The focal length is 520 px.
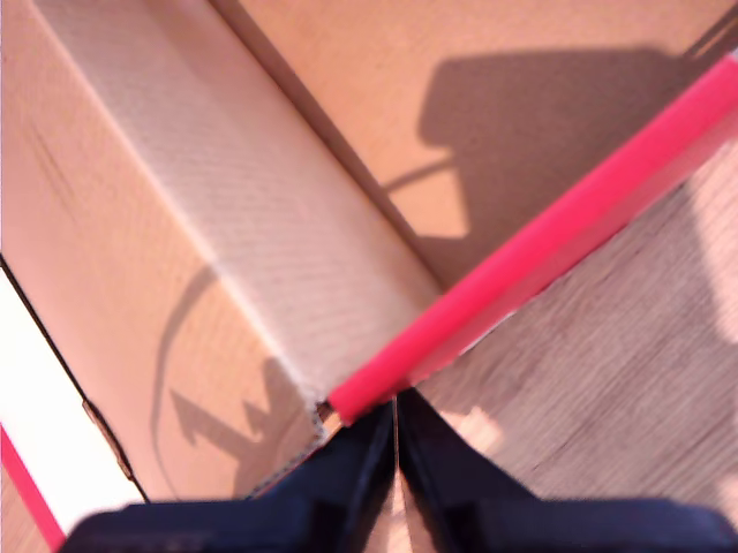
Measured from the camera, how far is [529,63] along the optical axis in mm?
185

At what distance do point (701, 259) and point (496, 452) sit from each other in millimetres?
98

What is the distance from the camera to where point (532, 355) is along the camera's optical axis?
193mm

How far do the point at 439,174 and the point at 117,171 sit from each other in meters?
0.113

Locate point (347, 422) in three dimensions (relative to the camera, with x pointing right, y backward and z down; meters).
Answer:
(-0.007, -0.103, 0.027)

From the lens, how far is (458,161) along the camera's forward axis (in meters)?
0.197

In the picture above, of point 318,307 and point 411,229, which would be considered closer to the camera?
point 318,307

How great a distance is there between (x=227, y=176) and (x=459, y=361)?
11.2cm

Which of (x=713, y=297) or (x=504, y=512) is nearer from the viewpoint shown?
(x=504, y=512)

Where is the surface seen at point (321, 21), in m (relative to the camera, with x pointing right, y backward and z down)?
(-0.025, -0.219, -0.111)

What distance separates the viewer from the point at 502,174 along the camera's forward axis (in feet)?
0.624

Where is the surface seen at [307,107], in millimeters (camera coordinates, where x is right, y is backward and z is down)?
(-32, -223, -77)

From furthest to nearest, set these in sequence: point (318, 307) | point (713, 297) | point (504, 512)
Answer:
point (713, 297) → point (318, 307) → point (504, 512)

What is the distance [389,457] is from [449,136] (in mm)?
131

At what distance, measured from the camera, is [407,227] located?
0.674 ft

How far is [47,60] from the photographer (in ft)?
0.464

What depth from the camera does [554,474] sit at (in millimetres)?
191

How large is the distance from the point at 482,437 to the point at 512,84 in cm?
13.2

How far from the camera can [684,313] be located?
0.567ft

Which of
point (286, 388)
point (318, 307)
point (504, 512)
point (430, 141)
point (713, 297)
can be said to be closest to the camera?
point (504, 512)

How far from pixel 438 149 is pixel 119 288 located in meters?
0.121

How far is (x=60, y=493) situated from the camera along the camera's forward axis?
280mm

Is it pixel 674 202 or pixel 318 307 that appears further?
pixel 674 202
